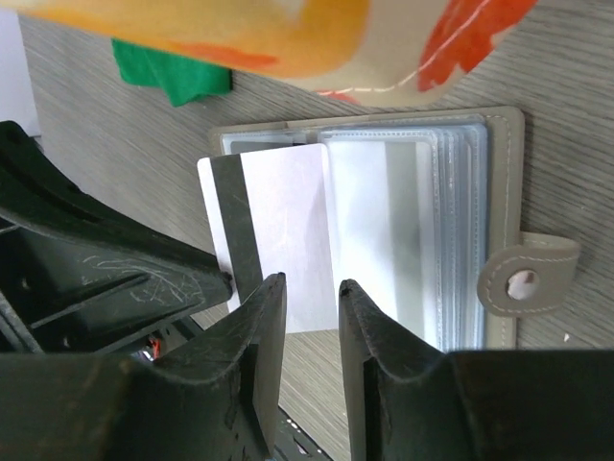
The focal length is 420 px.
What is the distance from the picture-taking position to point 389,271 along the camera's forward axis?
164 mm

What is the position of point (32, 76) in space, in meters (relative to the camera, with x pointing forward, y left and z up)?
(0.423, 0.276, 0.155)

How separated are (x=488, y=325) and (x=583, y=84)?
0.09 metres

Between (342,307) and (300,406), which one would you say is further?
(300,406)

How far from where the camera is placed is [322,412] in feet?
0.84

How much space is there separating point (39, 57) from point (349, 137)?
377mm

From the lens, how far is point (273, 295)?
120mm

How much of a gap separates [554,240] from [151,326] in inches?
6.30

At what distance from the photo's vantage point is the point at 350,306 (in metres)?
0.11

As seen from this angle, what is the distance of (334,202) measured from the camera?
168 mm

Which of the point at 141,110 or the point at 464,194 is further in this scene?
the point at 141,110

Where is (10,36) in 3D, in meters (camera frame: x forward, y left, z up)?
(0.447, 0.314, 0.206)

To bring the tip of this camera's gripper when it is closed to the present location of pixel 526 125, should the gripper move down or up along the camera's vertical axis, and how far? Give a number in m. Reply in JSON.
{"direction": "up", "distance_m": 0.053}

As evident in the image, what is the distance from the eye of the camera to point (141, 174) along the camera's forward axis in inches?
12.75

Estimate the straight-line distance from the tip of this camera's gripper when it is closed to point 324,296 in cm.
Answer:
2.9

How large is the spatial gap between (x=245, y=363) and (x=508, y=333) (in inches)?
4.57

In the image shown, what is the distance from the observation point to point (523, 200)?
0.444 ft

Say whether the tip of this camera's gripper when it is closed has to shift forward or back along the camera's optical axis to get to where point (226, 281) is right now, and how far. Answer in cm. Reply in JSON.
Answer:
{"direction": "forward", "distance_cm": 3.1}

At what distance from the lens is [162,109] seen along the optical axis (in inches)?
10.74

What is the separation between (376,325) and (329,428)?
19.2 centimetres

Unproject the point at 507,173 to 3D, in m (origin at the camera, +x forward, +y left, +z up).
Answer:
(0.135, -0.067, 0.019)

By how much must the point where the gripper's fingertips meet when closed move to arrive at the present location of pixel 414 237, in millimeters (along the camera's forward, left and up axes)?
(3, -38, 17)

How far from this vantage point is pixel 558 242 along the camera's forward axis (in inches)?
5.14

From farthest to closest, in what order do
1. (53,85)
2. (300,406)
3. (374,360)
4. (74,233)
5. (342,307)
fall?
1. (53,85)
2. (300,406)
3. (74,233)
4. (342,307)
5. (374,360)

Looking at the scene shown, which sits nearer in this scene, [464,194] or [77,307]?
[464,194]

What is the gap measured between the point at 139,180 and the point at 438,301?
0.853 ft

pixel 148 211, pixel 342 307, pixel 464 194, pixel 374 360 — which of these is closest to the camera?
pixel 374 360
